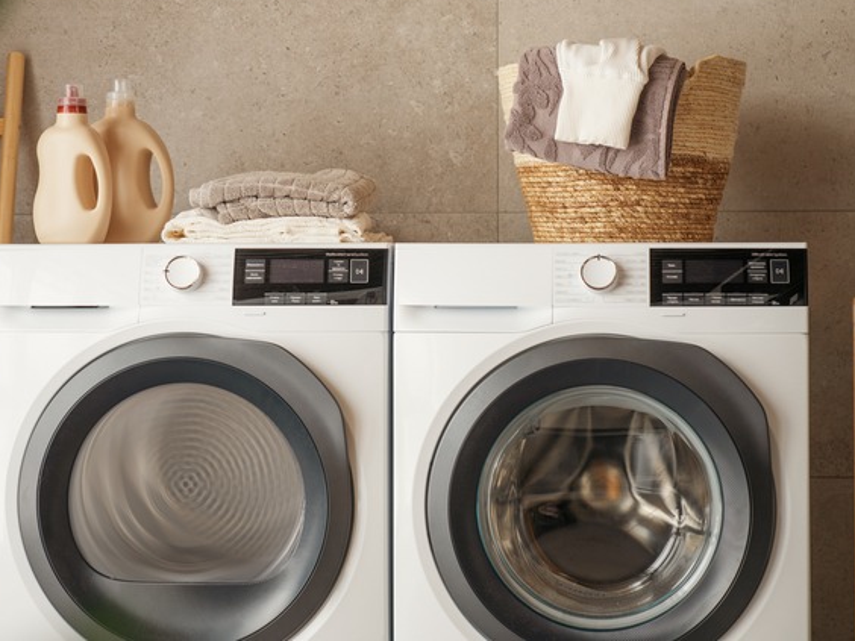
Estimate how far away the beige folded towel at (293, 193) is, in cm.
198.2
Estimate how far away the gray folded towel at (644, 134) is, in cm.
185.3
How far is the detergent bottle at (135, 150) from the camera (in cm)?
205.5
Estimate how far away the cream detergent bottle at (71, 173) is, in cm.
196.0
